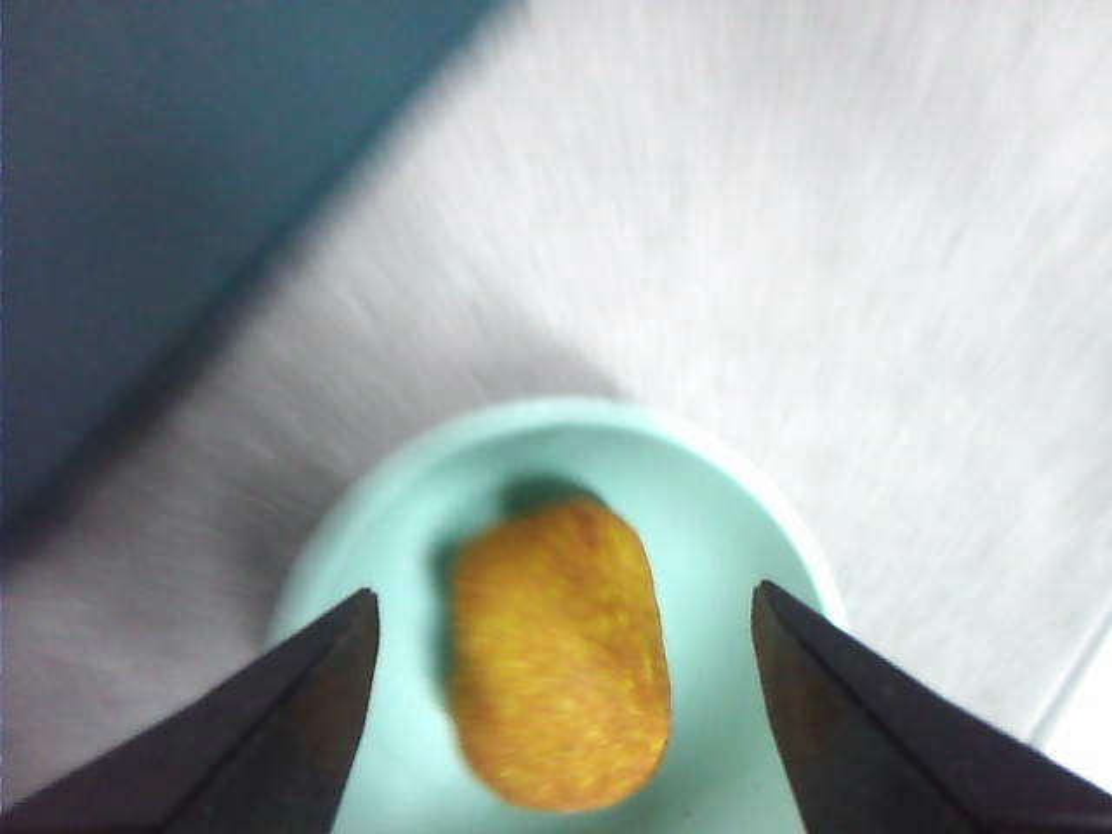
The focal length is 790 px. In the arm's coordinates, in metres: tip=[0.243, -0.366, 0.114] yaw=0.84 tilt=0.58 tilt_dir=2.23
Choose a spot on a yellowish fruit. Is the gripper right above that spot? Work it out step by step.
Yellowish fruit: at (560, 676)
Spot straight below the gripper: (546, 602)
Error right in the picture: about 0.003 m
Error up in the picture: about -0.015 m
Picture right, in the arm's axes = (cos(yaw), sin(yaw)) = (cos(0.84), sin(0.84)) = (0.667, 0.745)
Picture up, in the arm's axes = (-sin(yaw), cos(yaw)) = (-0.745, 0.667)
Move = error right * picture right + error up * picture up = 0.003 * (0.667, 0.745) + (-0.015) * (-0.745, 0.667) = (0.013, -0.008) m
Target = tip + move = (0.243, -0.366) + (0.013, -0.008) = (0.256, -0.374) m
Distance to move = sqrt(0.013^2 + (-0.008)^2) = 0.015 m
Lined up (within 0.02 m)? 0.015 < 0.02, so yes
